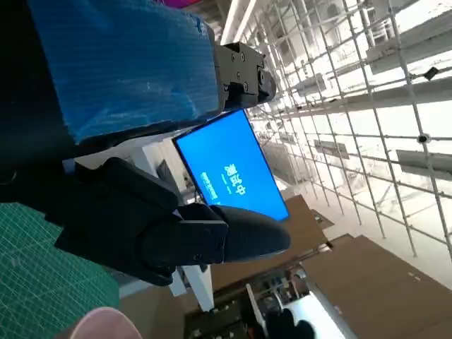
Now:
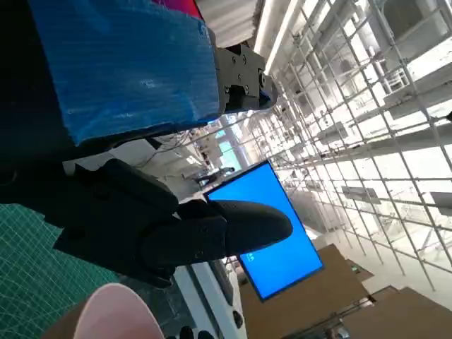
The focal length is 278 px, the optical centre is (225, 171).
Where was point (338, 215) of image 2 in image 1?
[308, 168]
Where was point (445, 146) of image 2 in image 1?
[418, 105]
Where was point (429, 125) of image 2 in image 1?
[406, 82]
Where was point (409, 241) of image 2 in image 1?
[369, 194]
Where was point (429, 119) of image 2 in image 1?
[407, 75]
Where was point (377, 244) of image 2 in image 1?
[341, 196]
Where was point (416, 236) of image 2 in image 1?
[376, 191]
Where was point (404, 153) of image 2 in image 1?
[378, 110]
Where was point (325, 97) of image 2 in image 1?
[307, 45]
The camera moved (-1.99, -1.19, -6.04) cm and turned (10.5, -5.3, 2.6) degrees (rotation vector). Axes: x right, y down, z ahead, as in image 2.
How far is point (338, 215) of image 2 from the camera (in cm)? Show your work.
Match in image 1: (308, 168)
Lens distortion: small
With the camera's turn undone = (308, 168) rotated by (-10.5, 5.3, -2.6) degrees = (339, 216)
Parallax in x = 339 - 338 = 1 px, too small to triangulate
Depth by eye ≈ 529.7 cm
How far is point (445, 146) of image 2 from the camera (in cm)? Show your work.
Match in image 1: (418, 105)
Lens distortion: small
With the camera's turn undone = (418, 105) rotated by (-10.5, 5.3, -2.6) degrees = (450, 145)
Parallax in x = 450 - 445 = 5 px, too small to triangulate
Depth by eye ≈ 251.8 cm
